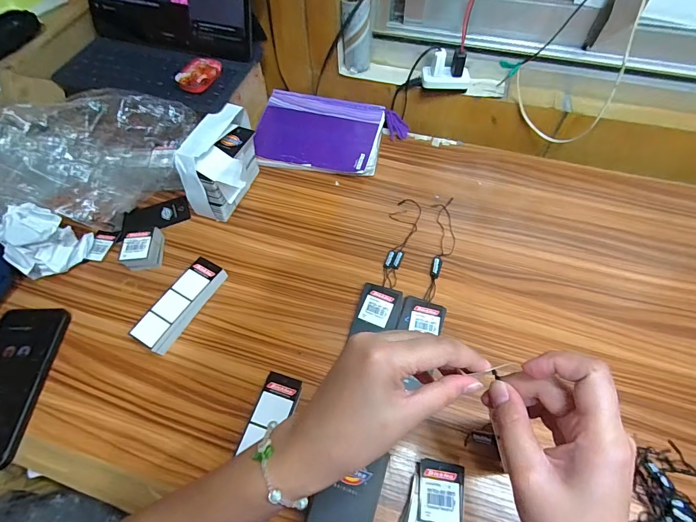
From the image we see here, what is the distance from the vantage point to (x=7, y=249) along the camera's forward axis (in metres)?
0.44

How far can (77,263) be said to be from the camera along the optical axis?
0.49 m

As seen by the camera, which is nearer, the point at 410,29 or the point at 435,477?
the point at 435,477

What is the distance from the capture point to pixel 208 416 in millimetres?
399

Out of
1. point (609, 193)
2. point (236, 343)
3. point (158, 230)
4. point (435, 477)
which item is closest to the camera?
point (435, 477)

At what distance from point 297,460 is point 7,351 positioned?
1.360 ft

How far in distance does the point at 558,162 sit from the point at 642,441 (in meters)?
0.40

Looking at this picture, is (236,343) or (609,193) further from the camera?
(609,193)

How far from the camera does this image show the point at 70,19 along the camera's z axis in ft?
1.86

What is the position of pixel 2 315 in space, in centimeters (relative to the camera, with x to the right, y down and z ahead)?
(-42.4, 6.7, 45.0)

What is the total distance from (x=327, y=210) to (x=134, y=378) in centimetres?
32.7

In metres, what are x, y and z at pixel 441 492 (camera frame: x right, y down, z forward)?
(0.086, 0.214, 0.338)

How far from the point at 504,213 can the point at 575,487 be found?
1.361 feet

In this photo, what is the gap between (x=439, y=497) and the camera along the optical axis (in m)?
0.34

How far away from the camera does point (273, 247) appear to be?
0.52 meters

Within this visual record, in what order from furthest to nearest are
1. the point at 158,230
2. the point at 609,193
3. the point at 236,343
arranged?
the point at 609,193 → the point at 158,230 → the point at 236,343

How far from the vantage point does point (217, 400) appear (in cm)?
40.9

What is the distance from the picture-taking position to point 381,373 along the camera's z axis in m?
0.20

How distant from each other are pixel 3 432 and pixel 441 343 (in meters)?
0.46

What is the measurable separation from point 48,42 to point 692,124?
0.94m

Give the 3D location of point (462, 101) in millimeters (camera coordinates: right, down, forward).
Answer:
(183, -255, 586)

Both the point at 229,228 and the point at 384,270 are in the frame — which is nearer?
the point at 384,270

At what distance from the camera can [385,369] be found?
0.674 feet
